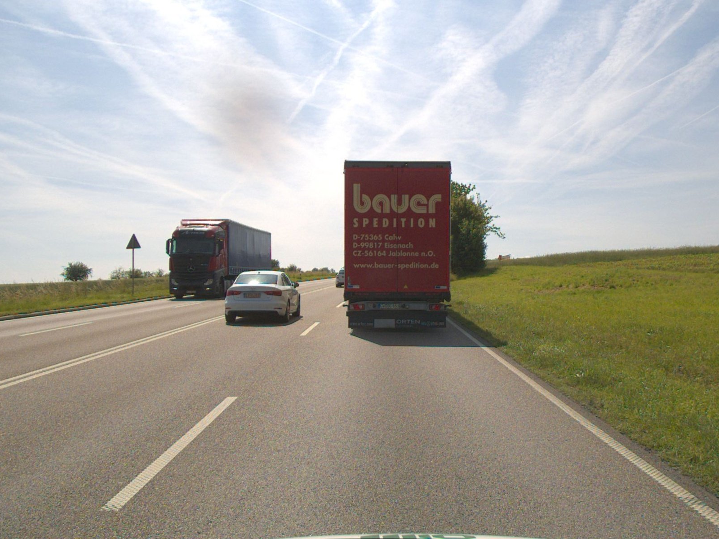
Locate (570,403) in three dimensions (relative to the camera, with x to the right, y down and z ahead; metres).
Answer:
(2.41, 1.46, 8.25)

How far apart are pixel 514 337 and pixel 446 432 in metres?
9.36

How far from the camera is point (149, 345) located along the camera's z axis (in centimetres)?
1436

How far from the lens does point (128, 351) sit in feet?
43.8

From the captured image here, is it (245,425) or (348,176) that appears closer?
(245,425)

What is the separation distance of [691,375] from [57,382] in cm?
901

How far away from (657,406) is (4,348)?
39.5 feet

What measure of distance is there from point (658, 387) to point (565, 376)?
1.74m

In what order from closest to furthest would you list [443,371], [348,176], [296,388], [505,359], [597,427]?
[597,427], [296,388], [443,371], [505,359], [348,176]

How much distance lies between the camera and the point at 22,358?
12520 millimetres

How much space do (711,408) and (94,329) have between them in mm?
15243

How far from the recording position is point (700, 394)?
845cm

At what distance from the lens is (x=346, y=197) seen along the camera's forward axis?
1691cm

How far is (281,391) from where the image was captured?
8.98 metres

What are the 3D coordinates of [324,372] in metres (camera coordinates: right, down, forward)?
(-0.52, 1.43, 10.67)

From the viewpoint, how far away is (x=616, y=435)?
6.71 metres

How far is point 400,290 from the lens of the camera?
16.9 metres

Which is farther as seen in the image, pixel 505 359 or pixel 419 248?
pixel 419 248

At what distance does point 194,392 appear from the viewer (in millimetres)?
8934

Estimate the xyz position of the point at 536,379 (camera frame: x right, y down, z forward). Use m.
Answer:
(2.45, 1.45, 9.98)

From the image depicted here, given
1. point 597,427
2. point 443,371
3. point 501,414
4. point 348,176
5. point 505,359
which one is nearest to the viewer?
point 597,427

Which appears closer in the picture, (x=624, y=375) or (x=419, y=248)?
(x=624, y=375)

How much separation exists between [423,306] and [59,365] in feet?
27.6
